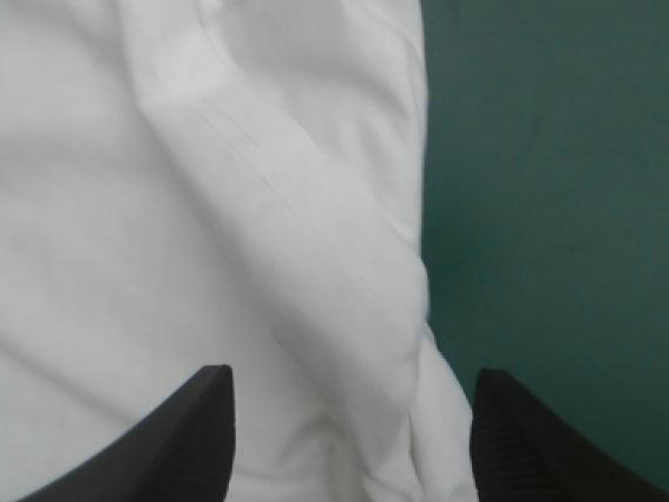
I want to know how far the cloth at (x=197, y=170) is from the camera. (in cm)
Around 20.1 cm.

what's the in-plane offset to the cloth at (x=197, y=170) from the tool tip's line
(in cm)
That's 5.3 cm to the left and 3.0 cm up.

